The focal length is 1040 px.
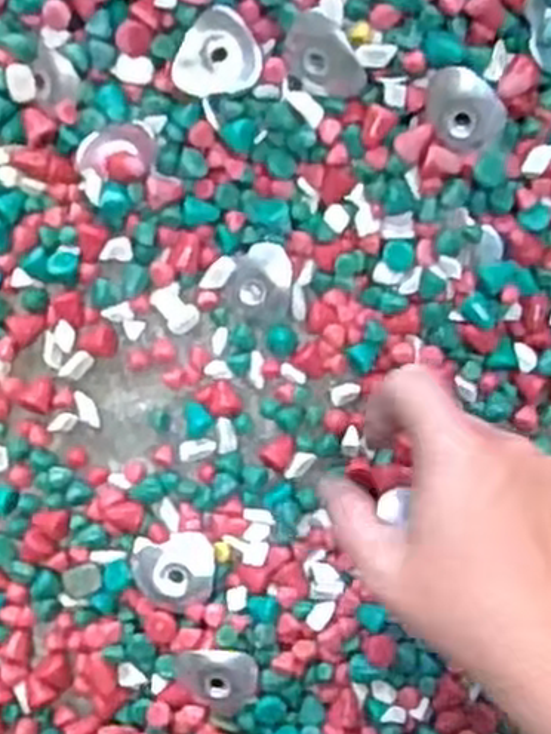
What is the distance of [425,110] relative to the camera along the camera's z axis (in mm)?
433

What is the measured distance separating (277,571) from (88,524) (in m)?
0.087

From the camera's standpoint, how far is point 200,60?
442mm

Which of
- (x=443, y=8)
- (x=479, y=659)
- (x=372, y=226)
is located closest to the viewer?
(x=479, y=659)

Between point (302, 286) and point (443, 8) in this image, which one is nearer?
point (443, 8)

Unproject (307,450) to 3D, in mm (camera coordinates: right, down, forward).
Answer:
(14, 37, 464)

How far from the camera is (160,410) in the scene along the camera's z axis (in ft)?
1.541

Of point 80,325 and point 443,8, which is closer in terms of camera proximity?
point 443,8

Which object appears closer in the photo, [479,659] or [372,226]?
[479,659]

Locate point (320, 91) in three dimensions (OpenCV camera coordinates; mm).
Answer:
(19, -113, 442)

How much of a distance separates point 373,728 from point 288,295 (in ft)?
0.638

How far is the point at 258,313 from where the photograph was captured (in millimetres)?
473

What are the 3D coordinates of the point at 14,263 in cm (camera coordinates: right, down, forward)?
(-11.5, -4.5, 47.2)

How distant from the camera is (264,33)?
1.448 ft

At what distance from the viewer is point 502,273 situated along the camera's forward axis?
44.3 centimetres

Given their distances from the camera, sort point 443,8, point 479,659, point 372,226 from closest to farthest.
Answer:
point 479,659, point 443,8, point 372,226

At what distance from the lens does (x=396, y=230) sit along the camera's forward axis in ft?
1.486

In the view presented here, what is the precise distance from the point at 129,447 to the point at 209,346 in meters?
0.058

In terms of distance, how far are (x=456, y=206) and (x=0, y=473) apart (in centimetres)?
23.0

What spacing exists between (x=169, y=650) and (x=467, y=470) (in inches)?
7.03

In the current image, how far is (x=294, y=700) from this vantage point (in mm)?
452

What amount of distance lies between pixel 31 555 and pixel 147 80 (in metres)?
0.210

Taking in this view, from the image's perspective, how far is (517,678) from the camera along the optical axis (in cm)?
32.3
